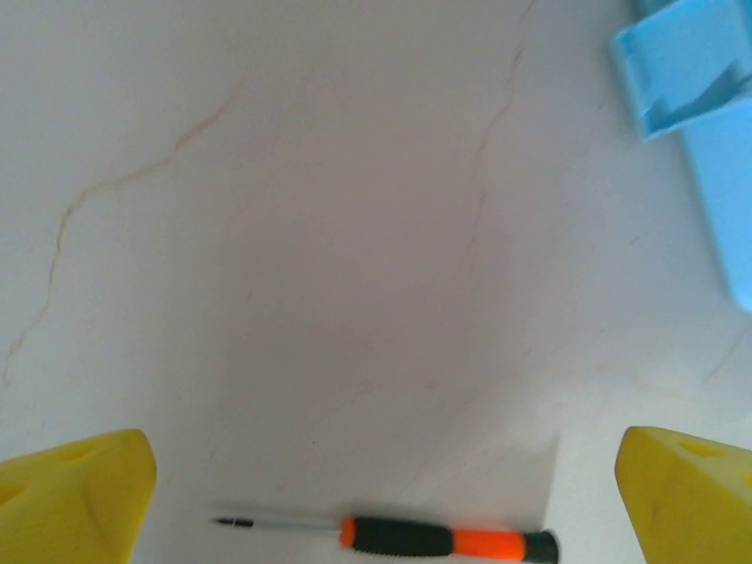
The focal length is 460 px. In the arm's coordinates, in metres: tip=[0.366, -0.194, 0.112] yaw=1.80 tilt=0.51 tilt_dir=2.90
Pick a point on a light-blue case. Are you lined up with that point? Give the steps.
Light-blue case: pixel (693, 71)
Where the gripper would land: (327, 371)
Offset right in the image ≈ 0.145 m
Offset up in the image ≈ 0.116 m
Image right, in the arm's axes = (cos(yaw), sin(yaw)) = (cos(1.80), sin(1.80)) = (-0.227, 0.974)
Image up, in the arm's axes = (-sin(yaw), cos(yaw)) = (-0.974, -0.227)
Move = offset right · image right + offset up · image up = 0.145 · (-0.227, 0.974) + 0.116 · (-0.974, -0.227) = (-0.146, 0.115) m
Target = tip + move = (0.366, -0.194) + (-0.146, 0.115) = (0.220, -0.079) m
Length of the move = √((-0.146)² + 0.115²) = 0.186 m
Lined up (within 0.02 m)? 0.186 ≥ 0.02, so no
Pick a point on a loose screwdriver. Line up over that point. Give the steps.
Loose screwdriver: pixel (437, 542)
Where the gripper would land: (327, 371)
Offset right in the image ≈ 0.044 m
Offset up in the image ≈ -0.073 m
Image right, in the arm's axes = (cos(yaw), sin(yaw)) = (cos(1.80), sin(1.80)) = (-0.227, 0.974)
Image up, in the arm's axes = (-sin(yaw), cos(yaw)) = (-0.974, -0.227)
Move = offset right · image right + offset up · image up = 0.044 · (-0.227, 0.974) + (-0.073) · (-0.974, -0.227) = (0.061, 0.059) m
Target = tip + move = (0.366, -0.194) + (0.061, 0.059) = (0.427, -0.135) m
Length of the move = √(0.061² + 0.059²) = 0.085 m
Lined up before moving (within 0.02 m)? 0.085 ≥ 0.02, so no
